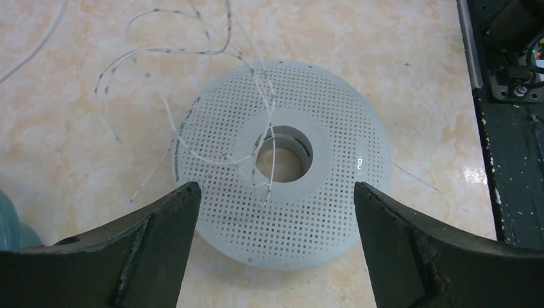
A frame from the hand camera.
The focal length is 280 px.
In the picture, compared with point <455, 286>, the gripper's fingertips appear higher.
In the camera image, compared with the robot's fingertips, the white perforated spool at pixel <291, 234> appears lower.
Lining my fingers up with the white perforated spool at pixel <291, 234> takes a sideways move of 1.2 cm to the right.
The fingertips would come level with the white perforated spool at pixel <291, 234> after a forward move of 1.6 cm.
